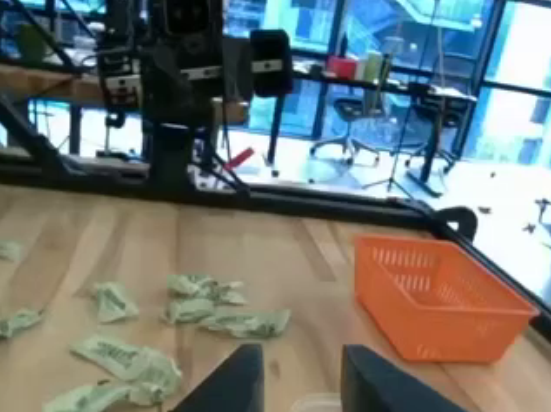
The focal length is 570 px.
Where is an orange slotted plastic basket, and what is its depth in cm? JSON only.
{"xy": [451, 317], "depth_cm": 43.2}
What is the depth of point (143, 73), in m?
0.523
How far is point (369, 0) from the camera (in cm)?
401.9
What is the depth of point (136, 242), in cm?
59.6
